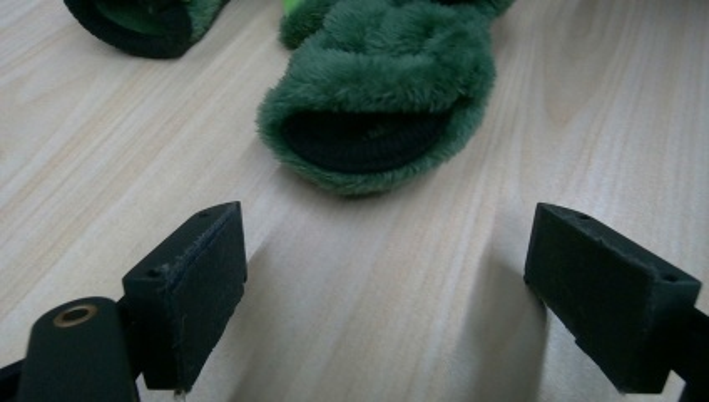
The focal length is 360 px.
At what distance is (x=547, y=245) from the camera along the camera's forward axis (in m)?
0.083

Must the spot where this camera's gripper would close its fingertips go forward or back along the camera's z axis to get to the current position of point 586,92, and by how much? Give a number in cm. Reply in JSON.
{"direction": "forward", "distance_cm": 2.3}

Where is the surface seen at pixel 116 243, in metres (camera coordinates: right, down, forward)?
(-0.071, 0.013, 0.108)

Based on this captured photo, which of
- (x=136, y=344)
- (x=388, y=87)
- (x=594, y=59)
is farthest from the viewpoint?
(x=594, y=59)

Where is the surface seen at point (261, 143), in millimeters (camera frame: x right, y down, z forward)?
(-32, -20, 125)

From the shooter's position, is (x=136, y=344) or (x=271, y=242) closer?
(x=136, y=344)

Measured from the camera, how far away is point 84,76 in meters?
0.140

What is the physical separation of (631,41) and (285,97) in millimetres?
150

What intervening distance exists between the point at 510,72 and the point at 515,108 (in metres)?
0.018

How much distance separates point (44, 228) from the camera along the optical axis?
11.0cm

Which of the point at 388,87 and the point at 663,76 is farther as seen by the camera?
the point at 663,76

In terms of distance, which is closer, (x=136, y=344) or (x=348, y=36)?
(x=136, y=344)

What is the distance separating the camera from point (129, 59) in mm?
145

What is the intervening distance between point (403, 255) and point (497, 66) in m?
0.089

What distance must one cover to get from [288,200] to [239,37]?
0.082 metres

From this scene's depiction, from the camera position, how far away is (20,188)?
0.117m

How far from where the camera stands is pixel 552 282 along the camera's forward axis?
8.2cm

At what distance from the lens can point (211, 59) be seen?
0.145m

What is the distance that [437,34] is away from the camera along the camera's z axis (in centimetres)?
10.6

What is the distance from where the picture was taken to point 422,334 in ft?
0.316

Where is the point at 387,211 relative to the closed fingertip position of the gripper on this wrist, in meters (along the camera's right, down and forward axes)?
(0.000, -0.004, 0.000)

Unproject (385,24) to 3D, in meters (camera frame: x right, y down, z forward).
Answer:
(0.009, -0.053, 0.108)

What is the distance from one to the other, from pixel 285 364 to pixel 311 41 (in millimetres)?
90

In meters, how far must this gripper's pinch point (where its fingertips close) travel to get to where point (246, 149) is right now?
0.054

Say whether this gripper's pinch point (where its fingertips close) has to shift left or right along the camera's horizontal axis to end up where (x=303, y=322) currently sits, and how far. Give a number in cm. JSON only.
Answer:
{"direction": "left", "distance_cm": 2.3}

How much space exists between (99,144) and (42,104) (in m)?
0.033

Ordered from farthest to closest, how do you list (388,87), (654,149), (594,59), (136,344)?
(594,59), (654,149), (388,87), (136,344)
